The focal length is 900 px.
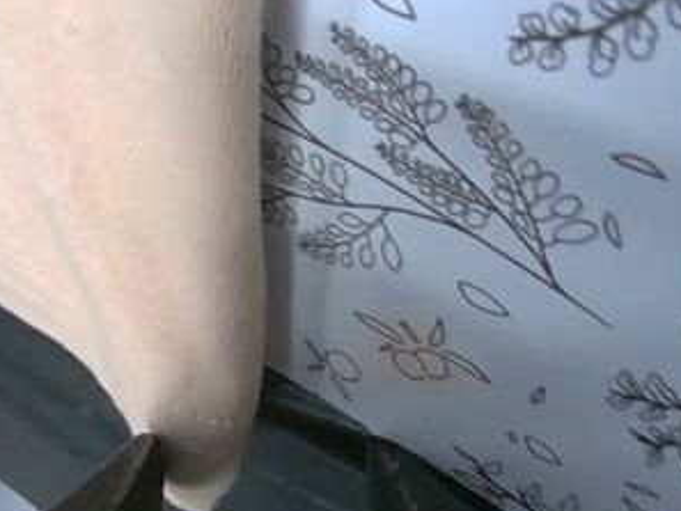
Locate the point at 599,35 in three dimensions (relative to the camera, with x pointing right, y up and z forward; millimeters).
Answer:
(22, 19, 81)

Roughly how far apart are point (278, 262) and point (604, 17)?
59mm

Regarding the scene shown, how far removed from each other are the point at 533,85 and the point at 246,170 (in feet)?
0.122

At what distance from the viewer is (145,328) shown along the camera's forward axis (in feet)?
0.434

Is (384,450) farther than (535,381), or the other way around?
(384,450)

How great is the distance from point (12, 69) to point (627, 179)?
0.265ft

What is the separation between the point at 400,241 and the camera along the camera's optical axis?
109 millimetres

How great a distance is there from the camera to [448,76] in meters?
0.092

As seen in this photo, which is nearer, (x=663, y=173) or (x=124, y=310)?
(x=663, y=173)

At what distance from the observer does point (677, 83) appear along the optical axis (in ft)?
0.260

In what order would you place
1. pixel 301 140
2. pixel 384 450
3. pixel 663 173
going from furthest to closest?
pixel 384 450
pixel 301 140
pixel 663 173

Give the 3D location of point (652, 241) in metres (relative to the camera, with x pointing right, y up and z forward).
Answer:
(0.030, 0.001, 0.089)

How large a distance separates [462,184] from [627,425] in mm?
34

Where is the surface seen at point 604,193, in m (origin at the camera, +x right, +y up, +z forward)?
(0.025, 0.006, 0.089)

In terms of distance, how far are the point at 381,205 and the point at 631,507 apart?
4.9cm

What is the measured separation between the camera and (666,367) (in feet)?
0.317

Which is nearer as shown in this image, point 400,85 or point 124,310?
point 400,85

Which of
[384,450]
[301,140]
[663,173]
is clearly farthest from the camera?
[384,450]

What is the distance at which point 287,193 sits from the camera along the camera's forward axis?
116 millimetres

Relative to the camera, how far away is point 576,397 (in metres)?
0.107

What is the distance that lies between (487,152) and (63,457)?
0.546 feet

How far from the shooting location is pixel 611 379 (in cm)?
10.2

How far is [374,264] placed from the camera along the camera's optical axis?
0.375 feet
